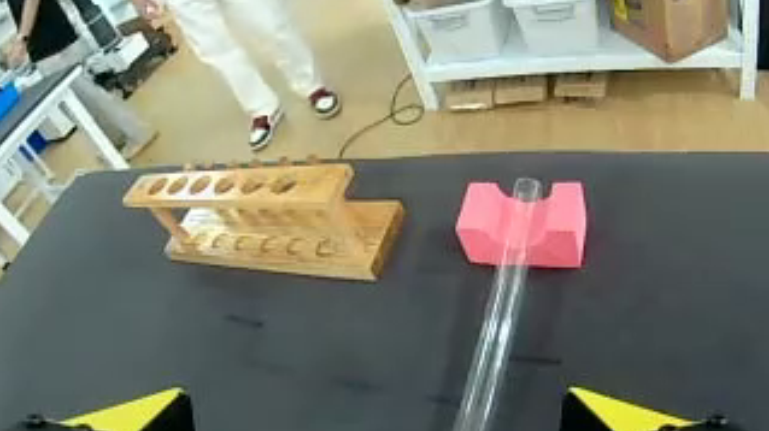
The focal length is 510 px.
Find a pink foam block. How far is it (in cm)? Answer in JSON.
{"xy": [558, 217], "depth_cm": 30.3}
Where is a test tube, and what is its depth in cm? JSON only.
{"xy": [483, 386], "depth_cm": 27.3}
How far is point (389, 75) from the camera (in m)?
2.159
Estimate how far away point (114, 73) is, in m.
3.550
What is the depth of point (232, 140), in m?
2.311
